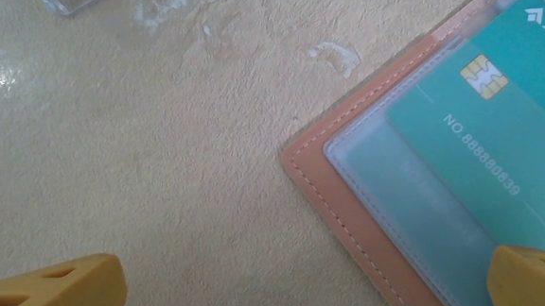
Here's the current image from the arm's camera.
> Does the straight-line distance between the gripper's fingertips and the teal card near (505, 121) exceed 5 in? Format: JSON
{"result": false}
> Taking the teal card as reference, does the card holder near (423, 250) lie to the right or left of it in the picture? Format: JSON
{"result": "left"}
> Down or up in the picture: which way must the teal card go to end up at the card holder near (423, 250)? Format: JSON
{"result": "down"}
